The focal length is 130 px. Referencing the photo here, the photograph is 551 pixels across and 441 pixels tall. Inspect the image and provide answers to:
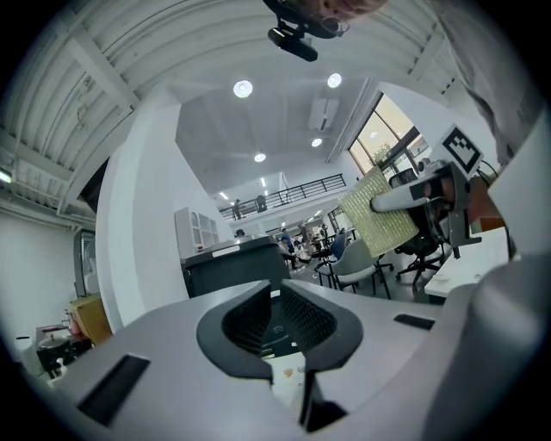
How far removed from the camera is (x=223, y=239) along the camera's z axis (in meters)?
3.119

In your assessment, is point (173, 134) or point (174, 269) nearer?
point (174, 269)

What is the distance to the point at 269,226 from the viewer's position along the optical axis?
19.074 feet

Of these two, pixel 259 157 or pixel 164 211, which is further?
pixel 259 157

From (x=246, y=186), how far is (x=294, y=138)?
10.016 feet

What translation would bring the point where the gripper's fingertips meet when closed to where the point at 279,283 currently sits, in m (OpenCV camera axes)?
(0.017, 0.281, 0.505)

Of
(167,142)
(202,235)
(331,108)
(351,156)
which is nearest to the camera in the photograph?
(167,142)

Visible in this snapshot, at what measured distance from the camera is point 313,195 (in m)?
5.909

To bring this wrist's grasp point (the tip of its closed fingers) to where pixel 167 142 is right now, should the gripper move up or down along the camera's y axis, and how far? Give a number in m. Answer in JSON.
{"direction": "up", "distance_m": 0.495}

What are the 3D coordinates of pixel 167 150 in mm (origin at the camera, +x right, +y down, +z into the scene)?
(-609, -385, 570)

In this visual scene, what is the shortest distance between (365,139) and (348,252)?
580.4 cm

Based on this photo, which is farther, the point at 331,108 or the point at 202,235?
the point at 331,108

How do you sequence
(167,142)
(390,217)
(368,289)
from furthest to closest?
(368,289) → (167,142) → (390,217)

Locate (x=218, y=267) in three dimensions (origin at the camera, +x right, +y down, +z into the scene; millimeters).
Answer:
(-271, 241, 578)

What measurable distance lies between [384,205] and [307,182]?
6297mm

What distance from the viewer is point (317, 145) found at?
17.859 ft

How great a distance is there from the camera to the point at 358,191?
0.609 feet

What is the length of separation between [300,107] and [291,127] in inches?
32.11

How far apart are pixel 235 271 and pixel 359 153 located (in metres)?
6.677

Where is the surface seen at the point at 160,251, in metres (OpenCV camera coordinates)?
(-0.442, 0.134, 0.403)

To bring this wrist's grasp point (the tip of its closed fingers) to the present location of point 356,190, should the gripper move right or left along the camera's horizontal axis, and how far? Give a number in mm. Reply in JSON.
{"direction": "right", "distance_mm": 125}

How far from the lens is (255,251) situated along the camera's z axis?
629 millimetres

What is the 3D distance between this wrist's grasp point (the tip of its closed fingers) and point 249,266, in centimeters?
54.7

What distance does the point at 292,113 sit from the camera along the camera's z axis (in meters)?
3.733

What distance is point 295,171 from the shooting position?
611.5cm

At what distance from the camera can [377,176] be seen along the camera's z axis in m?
0.165

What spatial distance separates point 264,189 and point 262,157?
1.570 metres
